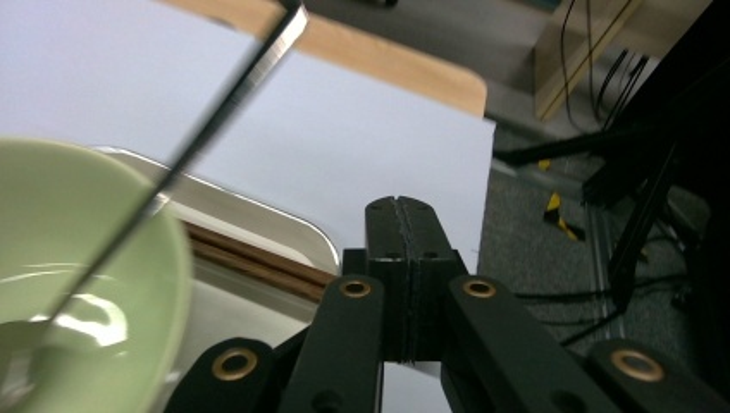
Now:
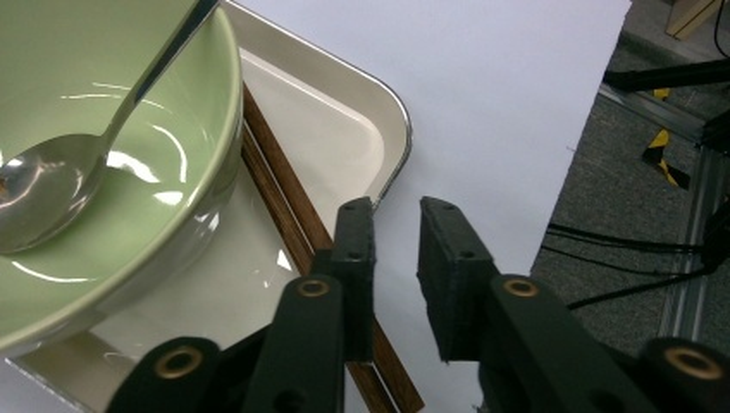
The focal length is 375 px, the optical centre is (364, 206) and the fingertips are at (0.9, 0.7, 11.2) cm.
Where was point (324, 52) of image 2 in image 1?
[255, 202]
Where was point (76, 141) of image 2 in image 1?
[12, 331]
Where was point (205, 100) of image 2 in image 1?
[148, 264]
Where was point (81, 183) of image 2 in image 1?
[23, 371]
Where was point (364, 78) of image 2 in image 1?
[293, 220]
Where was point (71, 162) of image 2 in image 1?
[5, 355]
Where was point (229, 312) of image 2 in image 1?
out of view
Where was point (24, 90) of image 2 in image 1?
out of view
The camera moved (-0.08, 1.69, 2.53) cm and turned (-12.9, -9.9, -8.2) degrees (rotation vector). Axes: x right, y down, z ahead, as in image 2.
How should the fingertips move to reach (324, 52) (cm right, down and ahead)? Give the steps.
Match in image 1: (255, 202)
Lens distortion: small
With the camera's turn undone = (255, 202) rotated by (12.9, 9.9, 8.2) degrees = (328, 107)
Shift in y = 107 − 52 = 55 px
Pixels from centre = 107 − 206 = -99 px
Depth = (focal length × move down − pixels from centre × move ahead) / shift = (375 × 1.69 − (-99) × 2.53) / 55 = (633.75 − (-250.47)) / 55 = 884.22 / 55 = 16.1 cm
Right of the camera = (x − centre x) × depth / focal length = (324 − 364) × 16.1 / 375 = -1.7 cm
Down from the camera = (y − centre y) × depth / focal length = (52 − 206) × 16.1 / 375 = -6.6 cm
From the fingertips = (right, down, depth) − fingertips = (-1.7, -6.6, 16.1) − (0.9, 0.7, 11.2) = (-2.6, -7.3, 4.9) cm
Would closing now pinch that exact spot? no
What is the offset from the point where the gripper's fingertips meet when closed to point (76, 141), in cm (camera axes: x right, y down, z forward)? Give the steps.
Match in image 1: (12, 331)
Lens distortion: small
With the camera's turn undone = (12, 331) rotated by (12.9, 9.9, 8.2) degrees = (120, 194)
Shift in y = 194 − 141 = 53 px
Pixels from centre = 194 − 206 = -12 px
Depth = (focal length × move down − pixels from centre × move ahead) / shift = (375 × 1.69 − (-12) × 2.53) / 53 = (633.75 − (-30.36)) / 53 = 664.11 / 53 = 12.5 cm
Right of the camera = (x − centre x) × depth / focal length = (76 − 364) × 12.5 / 375 = -9.6 cm
Down from the camera = (y − centre y) × depth / focal length = (141 − 206) × 12.5 / 375 = -2.2 cm
From the fingertips = (right, down, depth) − fingertips = (-9.6, -2.2, 12.5) − (0.9, 0.7, 11.2) = (-10.5, -2.9, 1.3) cm
Would closing now pinch that exact spot? no
